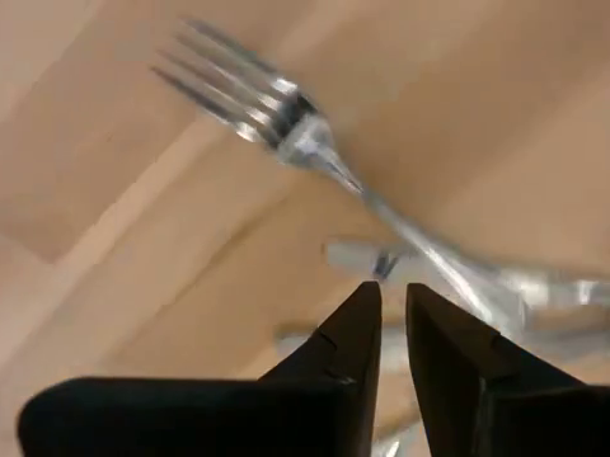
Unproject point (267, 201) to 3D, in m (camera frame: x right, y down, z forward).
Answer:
(-0.015, -0.011, 0.175)

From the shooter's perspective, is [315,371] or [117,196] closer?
[315,371]

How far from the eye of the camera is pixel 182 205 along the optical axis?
17.6 cm

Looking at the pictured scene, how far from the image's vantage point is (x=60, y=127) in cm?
16.6

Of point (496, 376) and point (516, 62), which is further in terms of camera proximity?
point (516, 62)

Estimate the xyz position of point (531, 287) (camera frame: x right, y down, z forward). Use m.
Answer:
(0.108, 0.028, 0.187)

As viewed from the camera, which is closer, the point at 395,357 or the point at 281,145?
the point at 281,145

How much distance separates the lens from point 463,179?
171 mm

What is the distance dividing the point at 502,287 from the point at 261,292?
0.11 meters

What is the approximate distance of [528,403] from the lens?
0.145 feet

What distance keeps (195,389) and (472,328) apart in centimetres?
5.7

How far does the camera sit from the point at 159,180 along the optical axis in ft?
0.57

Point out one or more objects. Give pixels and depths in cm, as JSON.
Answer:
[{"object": "fork", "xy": [311, 144], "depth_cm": 16.6}]

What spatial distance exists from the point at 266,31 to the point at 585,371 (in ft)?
0.74

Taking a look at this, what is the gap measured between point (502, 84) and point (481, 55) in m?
0.01

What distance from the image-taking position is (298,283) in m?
0.19

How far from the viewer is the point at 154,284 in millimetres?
189

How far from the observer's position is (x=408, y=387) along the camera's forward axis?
20.7 cm
